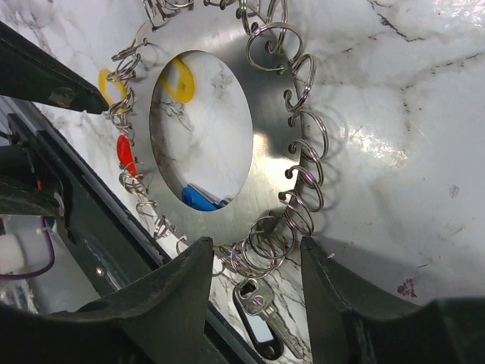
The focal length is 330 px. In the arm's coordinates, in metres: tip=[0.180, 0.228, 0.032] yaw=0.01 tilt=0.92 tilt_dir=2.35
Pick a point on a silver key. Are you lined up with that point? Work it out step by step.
Silver key: pixel (254, 295)
Spot straight below the gripper: (284, 231)
Error right in the image ≈ -0.022 m
Error up in the image ≈ -0.045 m
Image right, in the arm's axes = (cos(yaw), sin(yaw)) = (cos(0.01), sin(0.01)) = (1.000, 0.010)
Image up, in the arm's axes = (-sin(yaw), cos(yaw)) = (-0.010, 1.000)
Move = error right * image right + error up * image up = -0.022 * (1.000, 0.010) + (-0.045) * (-0.010, 1.000) = (-0.022, -0.045) m
Target = tip + move = (0.180, 0.228) + (-0.022, -0.045) = (0.158, 0.183) m
Distance to move = sqrt((-0.022)^2 + (-0.045)^2) = 0.050 m
Lined up (within 0.02 m)? 0.050 >= 0.02, so no
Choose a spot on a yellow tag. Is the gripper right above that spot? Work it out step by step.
Yellow tag: pixel (182, 92)
Spot straight below the gripper: (284, 231)
Error right in the image ≈ -0.075 m
Error up in the image ≈ 0.070 m
Image right, in the arm's axes = (cos(yaw), sin(yaw)) = (cos(0.01), sin(0.01)) = (1.000, 0.010)
Image up, in the arm's axes = (-sin(yaw), cos(yaw)) = (-0.010, 1.000)
Move = error right * image right + error up * image up = -0.075 * (1.000, 0.010) + 0.070 * (-0.010, 1.000) = (-0.076, 0.069) m
Target = tip + move = (0.180, 0.228) + (-0.076, 0.069) = (0.104, 0.297) m
Distance to move = sqrt((-0.076)^2 + 0.069^2) = 0.103 m
Lined up (within 0.02 m)? 0.103 >= 0.02, so no
